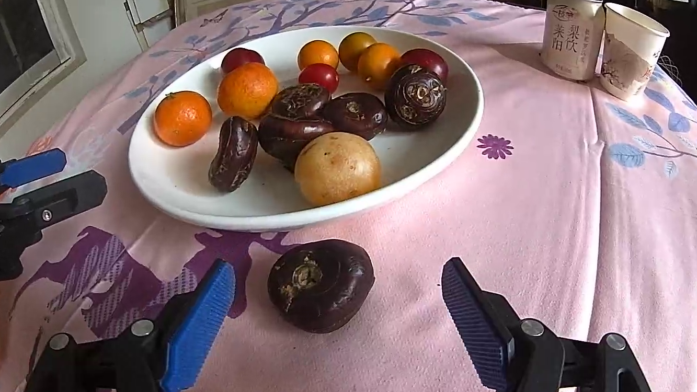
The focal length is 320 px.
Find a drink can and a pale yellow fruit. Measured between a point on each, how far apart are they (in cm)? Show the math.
Drink can: pixel (572, 33), depth: about 22.2 cm
Pale yellow fruit: pixel (337, 168), depth: about 14.7 cm
Gap in the image plane: about 25.6 cm
Depth gap = 22.2 - 14.7 = 7.5 cm
Straight-line distance = sqrt(gap in the image plane^2 + depth gap^2) = sqrt(25.6^2 + 7.5^2) = 26.7 cm
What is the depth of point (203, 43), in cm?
44.9
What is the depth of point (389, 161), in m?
0.19
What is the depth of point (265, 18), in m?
0.47
